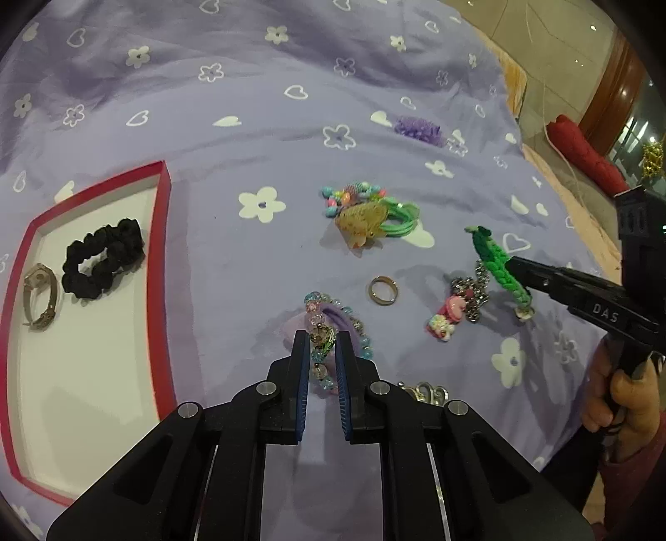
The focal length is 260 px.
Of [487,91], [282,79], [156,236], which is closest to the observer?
[156,236]

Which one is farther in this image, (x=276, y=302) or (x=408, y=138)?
(x=408, y=138)

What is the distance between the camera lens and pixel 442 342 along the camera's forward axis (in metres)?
0.173

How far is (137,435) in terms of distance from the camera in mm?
106

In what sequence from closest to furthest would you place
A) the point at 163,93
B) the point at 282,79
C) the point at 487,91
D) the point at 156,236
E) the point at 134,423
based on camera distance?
the point at 134,423 → the point at 156,236 → the point at 163,93 → the point at 282,79 → the point at 487,91

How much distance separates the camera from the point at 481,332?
0.179 meters

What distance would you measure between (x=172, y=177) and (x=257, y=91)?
206mm

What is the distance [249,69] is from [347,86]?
173 mm

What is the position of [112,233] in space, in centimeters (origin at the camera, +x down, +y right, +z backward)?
(-3.4, -17.2, -15.9)

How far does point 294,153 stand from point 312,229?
0.107 metres

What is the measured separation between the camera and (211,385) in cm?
13.4

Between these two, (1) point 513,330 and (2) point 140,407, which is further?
(1) point 513,330

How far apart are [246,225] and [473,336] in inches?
8.17

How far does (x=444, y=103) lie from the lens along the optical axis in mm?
443

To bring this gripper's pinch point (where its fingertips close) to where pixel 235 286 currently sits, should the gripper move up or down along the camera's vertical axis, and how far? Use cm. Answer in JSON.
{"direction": "up", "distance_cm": 2.6}

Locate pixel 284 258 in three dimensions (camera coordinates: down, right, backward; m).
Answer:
(-0.012, -0.028, -0.194)

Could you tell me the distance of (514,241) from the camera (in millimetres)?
241

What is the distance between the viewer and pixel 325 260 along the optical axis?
199mm

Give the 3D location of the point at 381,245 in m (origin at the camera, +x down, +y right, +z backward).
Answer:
(-0.024, 0.052, -0.217)

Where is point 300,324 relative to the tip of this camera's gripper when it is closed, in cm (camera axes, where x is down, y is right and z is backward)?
(-0.3, -1.2, -2.6)

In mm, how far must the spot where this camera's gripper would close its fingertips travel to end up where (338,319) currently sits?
26

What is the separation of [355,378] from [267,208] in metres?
0.173

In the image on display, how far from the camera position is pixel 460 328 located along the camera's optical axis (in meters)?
0.181

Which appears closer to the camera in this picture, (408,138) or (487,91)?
(408,138)

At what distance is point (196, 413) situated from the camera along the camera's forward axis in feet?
0.205

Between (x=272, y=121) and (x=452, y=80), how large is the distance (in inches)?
18.84

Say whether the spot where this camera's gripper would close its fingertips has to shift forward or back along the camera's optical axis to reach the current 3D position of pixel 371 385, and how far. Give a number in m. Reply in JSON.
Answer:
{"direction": "back", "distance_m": 0.053}
